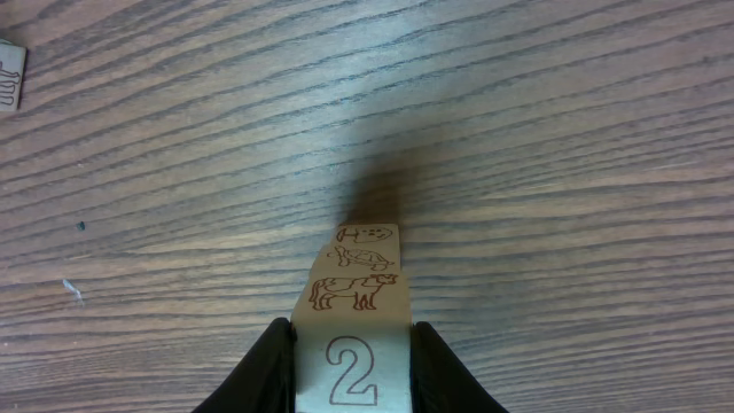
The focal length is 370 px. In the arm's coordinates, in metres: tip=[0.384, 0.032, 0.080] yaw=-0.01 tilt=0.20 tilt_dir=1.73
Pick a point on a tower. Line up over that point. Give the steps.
Tower: pixel (367, 243)
Going straight down, the gripper lands at: (362, 341)
Gap right in the picture ≈ -0.001 m
Gap up in the picture ≈ 0.007 m
Picture right, in the arm's axes = (cos(yaw), sin(yaw)) = (cos(-0.01), sin(-0.01)) = (1.000, -0.010)
Picture up, in the arm's axes = (-sin(yaw), cos(yaw)) = (0.010, 1.000)
Move = gap right × picture right + gap up × picture up = -0.001 × (1.000, -0.010) + 0.007 × (0.010, 1.000) = (-0.001, 0.007) m
New position = tip + move = (0.384, 0.032) + (-0.001, 0.007) = (0.383, 0.039) m
Distance to move = √((-0.001)² + 0.007²) = 0.007 m
Lined up before the move (within 0.02 m)? 0.007 < 0.02, so yes
